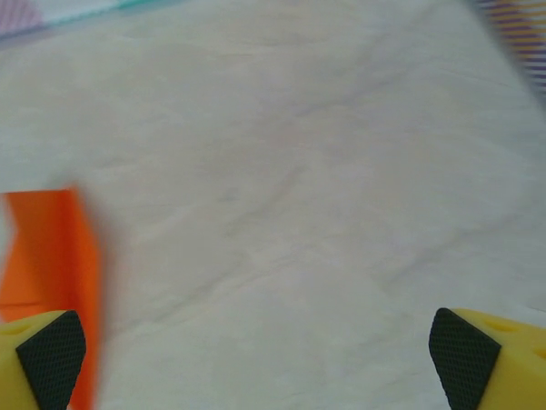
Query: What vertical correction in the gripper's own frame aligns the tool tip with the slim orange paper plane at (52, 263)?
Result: Down: 10.7 cm
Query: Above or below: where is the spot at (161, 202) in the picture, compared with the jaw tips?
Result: Above
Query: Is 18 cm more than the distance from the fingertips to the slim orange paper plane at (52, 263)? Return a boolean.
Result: False
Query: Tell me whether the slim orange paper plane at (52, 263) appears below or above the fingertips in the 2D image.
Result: Above
